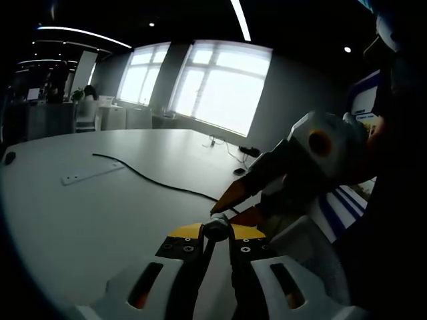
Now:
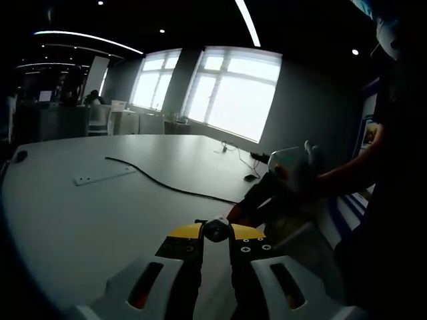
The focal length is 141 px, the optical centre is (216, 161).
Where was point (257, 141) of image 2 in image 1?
[245, 135]
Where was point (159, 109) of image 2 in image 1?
[146, 104]
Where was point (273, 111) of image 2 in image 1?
[262, 104]
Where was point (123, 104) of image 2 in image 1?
[111, 99]
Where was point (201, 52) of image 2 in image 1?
[190, 46]
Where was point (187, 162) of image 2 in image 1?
[176, 156]
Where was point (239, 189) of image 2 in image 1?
[228, 183]
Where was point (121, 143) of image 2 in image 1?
[108, 138]
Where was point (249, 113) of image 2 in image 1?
[238, 107]
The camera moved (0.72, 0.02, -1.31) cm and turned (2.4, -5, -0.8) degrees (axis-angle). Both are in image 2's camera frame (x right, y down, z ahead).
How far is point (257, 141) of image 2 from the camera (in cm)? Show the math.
Same point in image 1: (245, 135)
Lens distortion: small
Corrected for the turn = (245, 135) rotated by (-2.4, 5, 0.8) degrees = (258, 141)
Disparity in x = 258 - 257 = 1 px, too small to triangulate
Depth ≈ 236.3 cm
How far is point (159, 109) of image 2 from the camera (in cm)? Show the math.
Same point in image 1: (146, 104)
Lens distortion: too large to triangulate
Depth ≈ 333.4 cm
